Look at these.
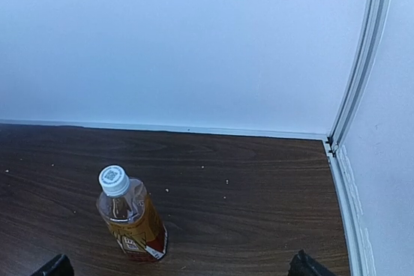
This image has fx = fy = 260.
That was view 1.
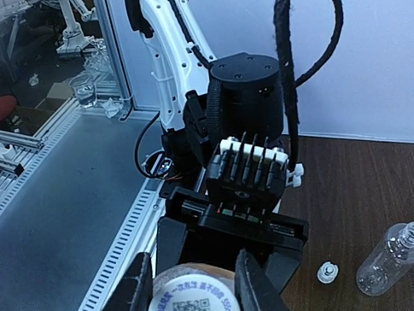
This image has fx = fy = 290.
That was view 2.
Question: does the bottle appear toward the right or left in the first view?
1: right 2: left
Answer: 2

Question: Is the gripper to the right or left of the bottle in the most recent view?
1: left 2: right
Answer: 1

